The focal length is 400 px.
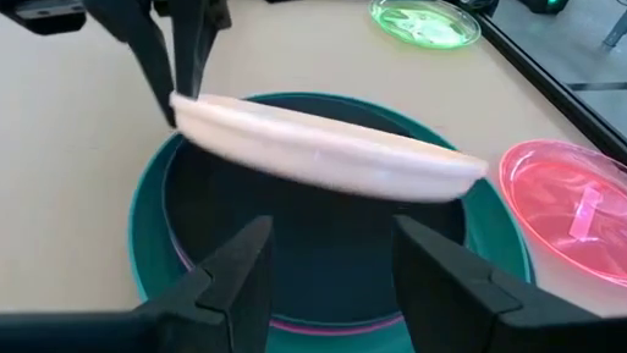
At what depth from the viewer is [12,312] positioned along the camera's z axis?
8.62 inches

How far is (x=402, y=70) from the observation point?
1.570 ft

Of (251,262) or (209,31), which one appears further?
(209,31)

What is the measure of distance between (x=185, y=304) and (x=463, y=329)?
48 mm

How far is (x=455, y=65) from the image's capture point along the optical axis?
508mm

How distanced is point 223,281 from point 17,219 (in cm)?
27.0

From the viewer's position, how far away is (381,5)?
590 mm

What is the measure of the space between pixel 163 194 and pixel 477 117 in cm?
33.3

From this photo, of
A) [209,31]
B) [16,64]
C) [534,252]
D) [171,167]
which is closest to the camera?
[209,31]

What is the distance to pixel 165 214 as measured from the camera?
249mm

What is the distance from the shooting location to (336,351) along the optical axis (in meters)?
0.229

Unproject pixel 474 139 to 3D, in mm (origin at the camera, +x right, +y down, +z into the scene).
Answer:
(161, -37, 404)

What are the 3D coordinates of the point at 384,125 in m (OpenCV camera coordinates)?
(0.059, -0.043, 0.334)

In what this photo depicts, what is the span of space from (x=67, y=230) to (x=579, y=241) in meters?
0.387

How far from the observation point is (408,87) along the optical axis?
454 millimetres

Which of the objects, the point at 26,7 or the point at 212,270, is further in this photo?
the point at 26,7

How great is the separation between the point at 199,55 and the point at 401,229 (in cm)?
17.4

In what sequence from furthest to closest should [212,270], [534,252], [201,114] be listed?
1. [534,252]
2. [201,114]
3. [212,270]

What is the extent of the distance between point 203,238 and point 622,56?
3451 millimetres

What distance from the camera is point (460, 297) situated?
7.1cm

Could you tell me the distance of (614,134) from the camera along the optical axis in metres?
0.435

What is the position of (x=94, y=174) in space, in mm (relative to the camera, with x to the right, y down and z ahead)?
(-170, -2, 299)

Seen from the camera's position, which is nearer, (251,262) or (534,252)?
(251,262)
